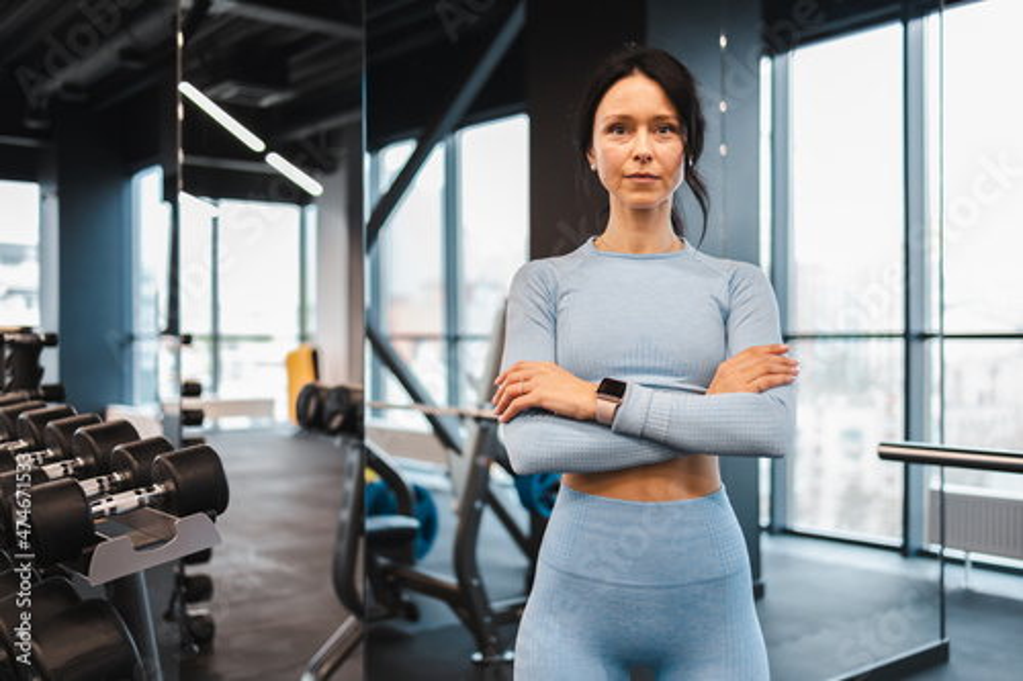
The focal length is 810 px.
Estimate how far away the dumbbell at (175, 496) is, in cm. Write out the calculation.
Endpoints: (30, 537), (228, 485)
Actual size ≈ 40.2 cm
Size in pixels = sqrt((228 - 30)^2 + (537 - 485)^2) = 205 px
Depth = focal length * actual size / size in pixels = 810 * 40.2 / 205 = 158.8 cm
